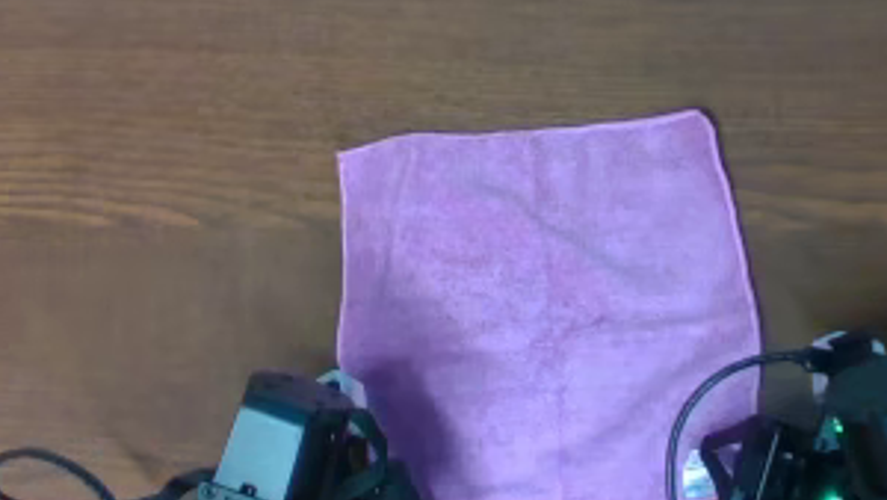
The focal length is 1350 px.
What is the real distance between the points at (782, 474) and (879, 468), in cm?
9.9
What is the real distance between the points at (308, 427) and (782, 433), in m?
0.279
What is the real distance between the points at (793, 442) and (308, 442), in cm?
28.6
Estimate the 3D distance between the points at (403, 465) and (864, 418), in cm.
26.9
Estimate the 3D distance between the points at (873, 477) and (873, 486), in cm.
0.6
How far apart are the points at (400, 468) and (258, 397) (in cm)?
13.6
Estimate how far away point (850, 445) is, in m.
0.711
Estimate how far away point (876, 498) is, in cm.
71.5
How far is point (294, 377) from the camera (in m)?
0.725
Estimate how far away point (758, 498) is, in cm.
79.2
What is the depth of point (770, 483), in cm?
79.2
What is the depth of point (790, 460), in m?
0.797
